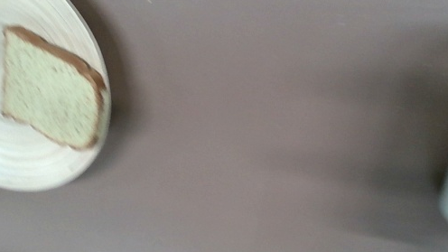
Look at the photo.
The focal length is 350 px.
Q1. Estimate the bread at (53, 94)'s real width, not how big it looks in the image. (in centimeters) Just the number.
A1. 13.9

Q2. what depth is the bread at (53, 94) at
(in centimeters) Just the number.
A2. 41.3

